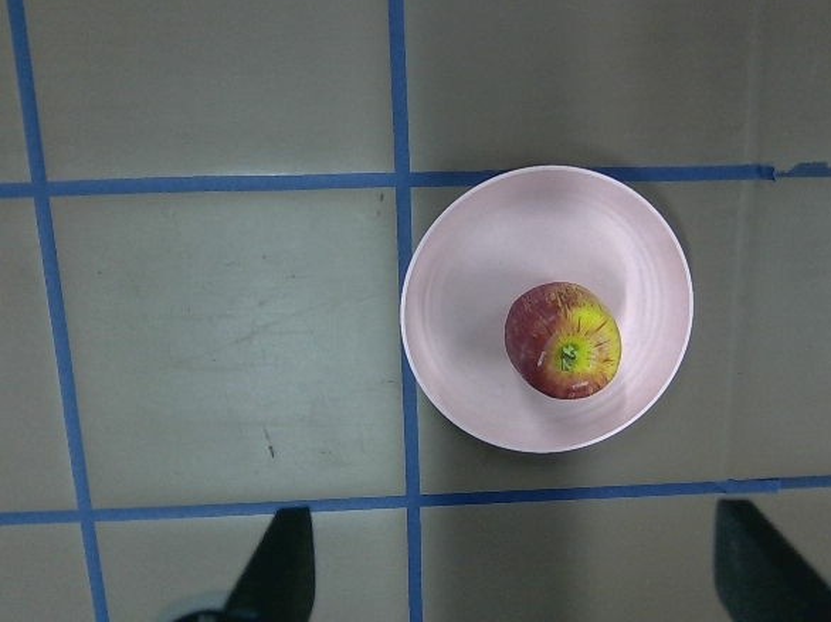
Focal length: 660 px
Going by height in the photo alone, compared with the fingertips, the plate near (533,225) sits higher.
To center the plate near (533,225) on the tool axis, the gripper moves 4.0 cm to the right and 6.6 cm up.
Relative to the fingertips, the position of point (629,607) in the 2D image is lower.
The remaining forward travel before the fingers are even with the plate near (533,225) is 30.4 cm.
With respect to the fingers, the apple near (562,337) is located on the right.
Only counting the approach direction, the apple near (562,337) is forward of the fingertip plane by 24.4 cm.
